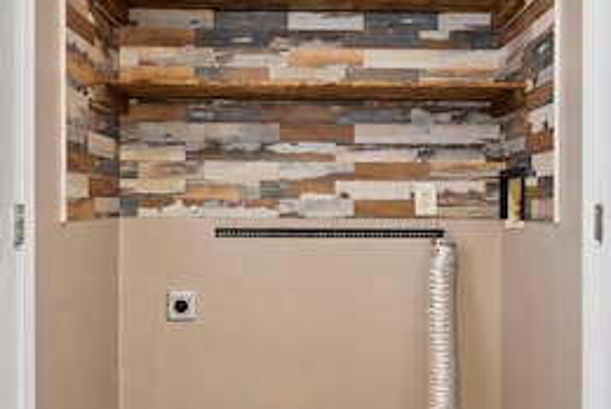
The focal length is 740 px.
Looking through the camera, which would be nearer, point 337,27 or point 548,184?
point 548,184

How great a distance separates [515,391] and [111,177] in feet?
5.39

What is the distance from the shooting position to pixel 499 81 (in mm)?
2686

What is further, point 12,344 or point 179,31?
point 179,31

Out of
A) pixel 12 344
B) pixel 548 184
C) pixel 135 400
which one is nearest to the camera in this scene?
pixel 12 344

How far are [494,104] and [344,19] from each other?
25.8 inches

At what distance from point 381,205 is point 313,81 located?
550 mm

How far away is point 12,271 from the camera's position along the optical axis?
187 centimetres

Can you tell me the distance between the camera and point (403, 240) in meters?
2.81

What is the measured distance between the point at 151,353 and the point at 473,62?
5.46 ft

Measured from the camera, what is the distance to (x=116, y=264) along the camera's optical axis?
9.14ft

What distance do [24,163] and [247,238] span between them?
107 centimetres

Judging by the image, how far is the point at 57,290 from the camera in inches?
84.4

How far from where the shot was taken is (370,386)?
2.81 m

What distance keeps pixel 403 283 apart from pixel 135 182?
109 centimetres

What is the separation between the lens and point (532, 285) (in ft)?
7.94

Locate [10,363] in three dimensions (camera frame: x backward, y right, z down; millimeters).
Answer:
(-1852, -736, 397)

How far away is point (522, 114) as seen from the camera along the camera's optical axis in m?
2.52

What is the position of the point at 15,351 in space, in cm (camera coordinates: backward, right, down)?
(-187, -73, 37)

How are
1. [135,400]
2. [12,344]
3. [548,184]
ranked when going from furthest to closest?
1. [135,400]
2. [548,184]
3. [12,344]

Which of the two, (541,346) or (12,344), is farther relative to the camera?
(541,346)

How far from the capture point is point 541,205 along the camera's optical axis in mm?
2328

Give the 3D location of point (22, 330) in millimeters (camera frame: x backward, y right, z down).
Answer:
(-1896, -724, 323)
